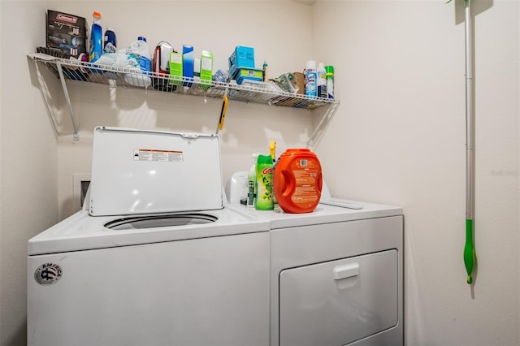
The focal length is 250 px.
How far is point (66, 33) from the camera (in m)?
1.366
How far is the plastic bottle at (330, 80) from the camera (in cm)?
190.7
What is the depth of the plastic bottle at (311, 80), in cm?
186.8
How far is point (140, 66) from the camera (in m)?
1.457
